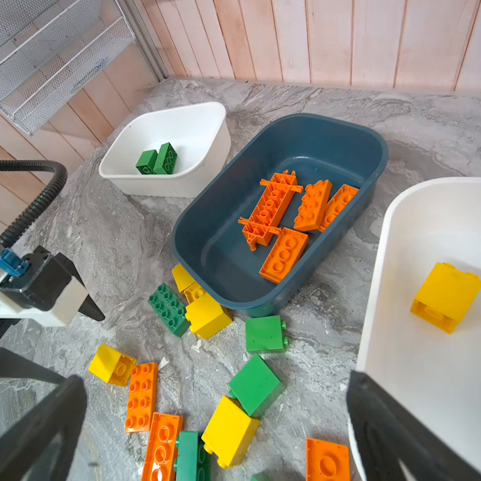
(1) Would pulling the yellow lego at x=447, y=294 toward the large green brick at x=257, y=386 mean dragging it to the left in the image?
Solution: yes
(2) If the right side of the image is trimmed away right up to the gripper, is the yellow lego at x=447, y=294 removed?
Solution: yes
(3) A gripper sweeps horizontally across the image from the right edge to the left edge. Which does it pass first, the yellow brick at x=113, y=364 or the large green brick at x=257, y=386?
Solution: the large green brick
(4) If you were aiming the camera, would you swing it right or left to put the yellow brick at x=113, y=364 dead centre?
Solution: left
